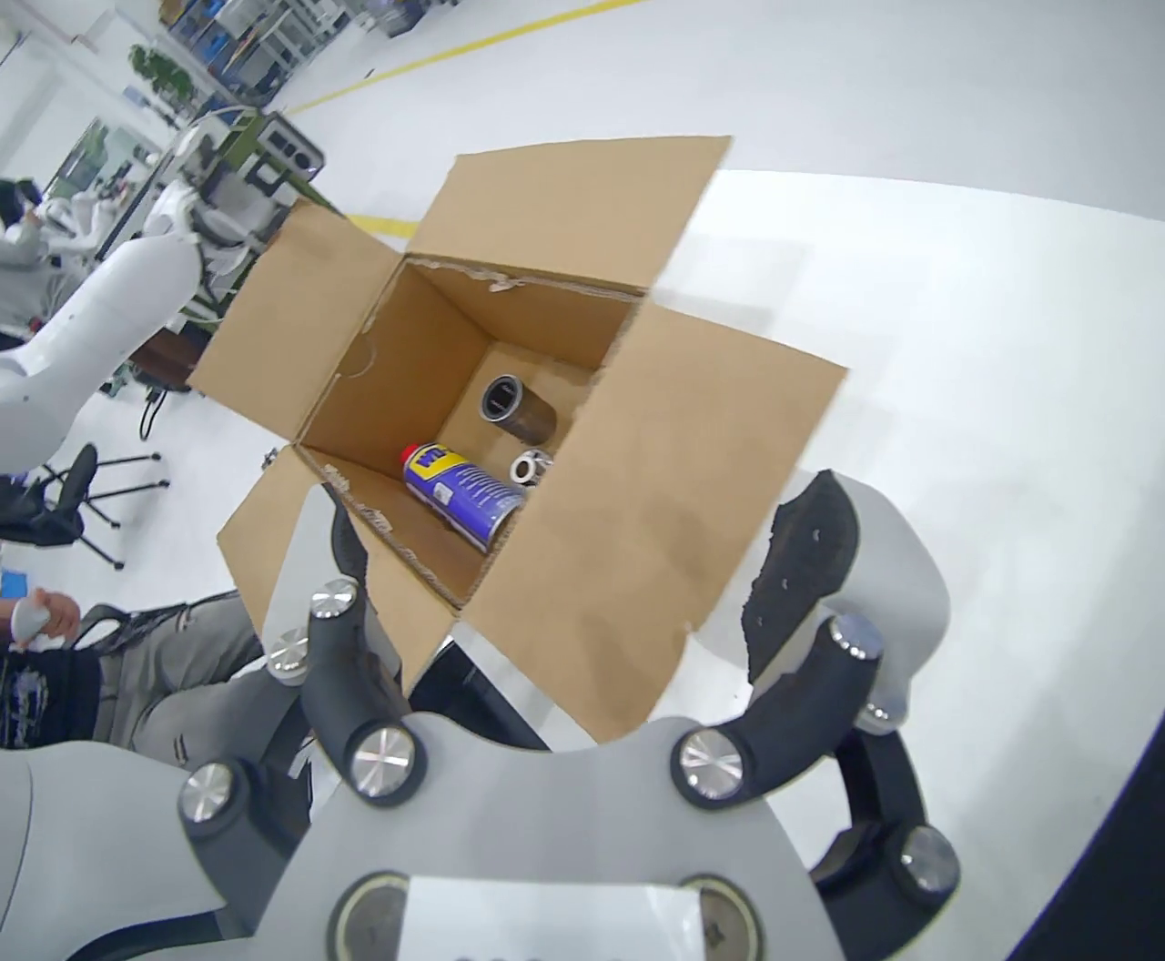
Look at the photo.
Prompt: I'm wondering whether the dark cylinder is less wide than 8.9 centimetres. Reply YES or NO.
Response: YES

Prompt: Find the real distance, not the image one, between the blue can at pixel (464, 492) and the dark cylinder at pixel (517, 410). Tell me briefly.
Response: Approximately 9.4 centimetres.

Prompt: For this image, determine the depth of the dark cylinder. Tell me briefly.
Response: Its depth is about 42.3 centimetres.

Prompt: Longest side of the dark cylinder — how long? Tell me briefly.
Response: It's about 8.4 centimetres long.

